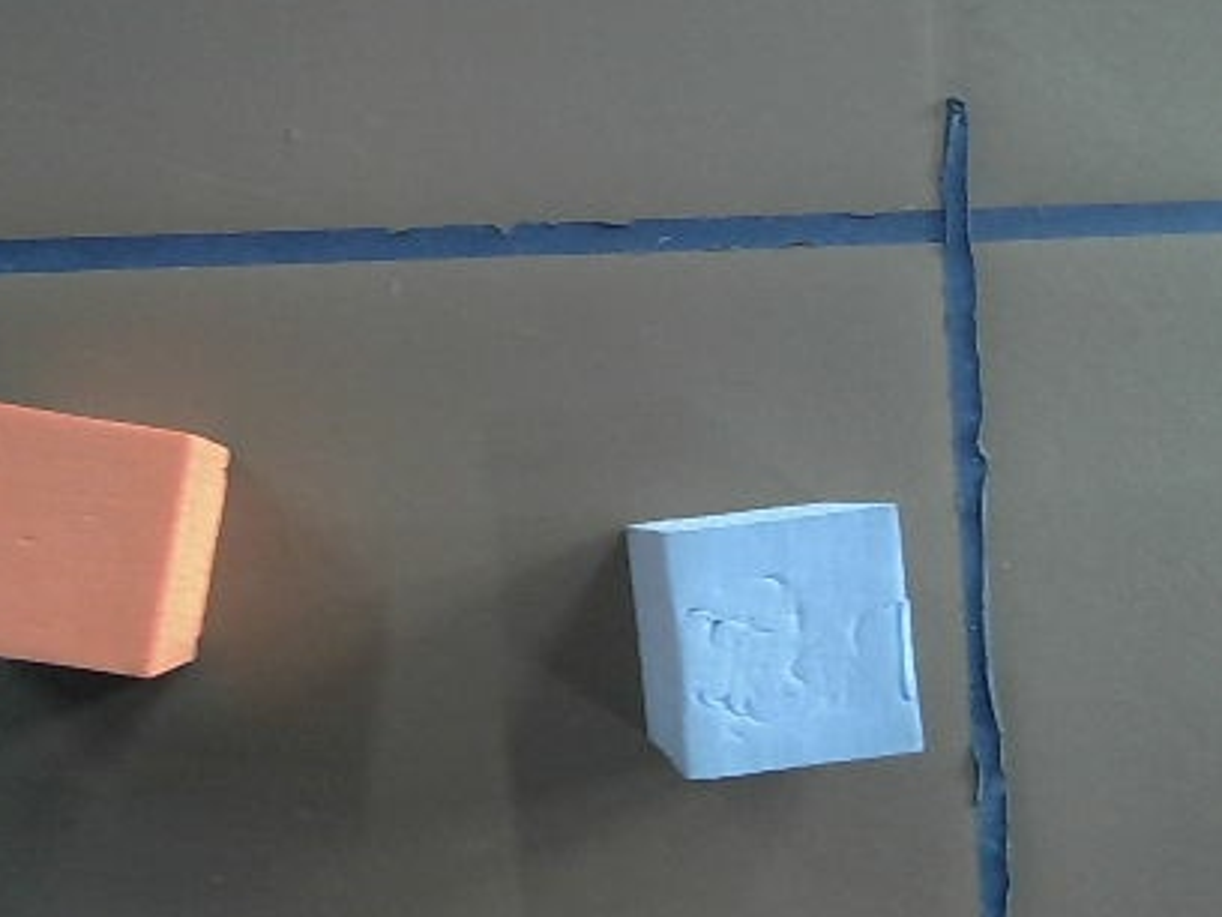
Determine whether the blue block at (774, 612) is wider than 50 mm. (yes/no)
yes
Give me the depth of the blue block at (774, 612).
340 mm
